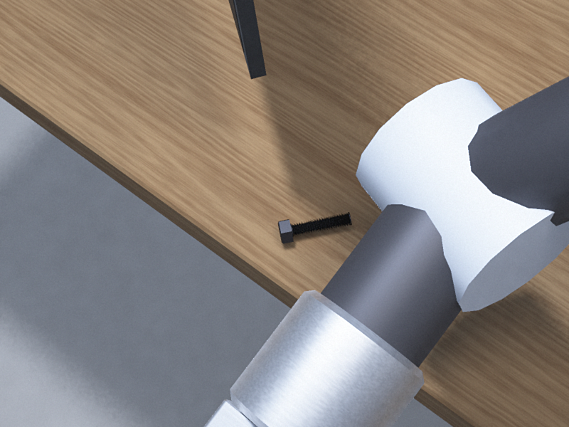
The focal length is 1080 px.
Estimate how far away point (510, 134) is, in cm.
40.5
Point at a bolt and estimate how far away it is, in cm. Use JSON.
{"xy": [311, 225], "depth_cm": 60.5}
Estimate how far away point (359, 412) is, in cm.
41.2
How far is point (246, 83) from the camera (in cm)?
66.1
